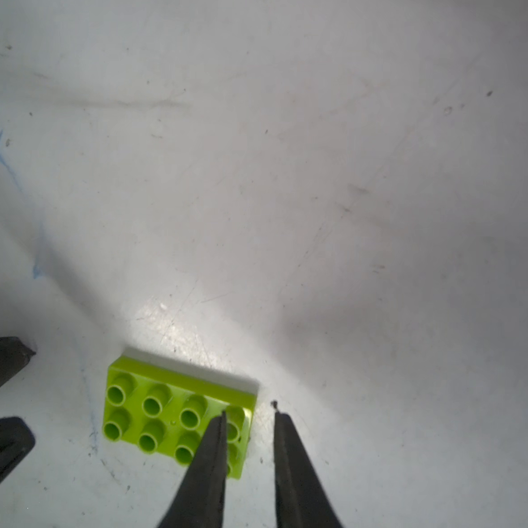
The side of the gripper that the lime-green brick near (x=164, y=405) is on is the left.
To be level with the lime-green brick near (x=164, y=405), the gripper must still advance 2.2cm.
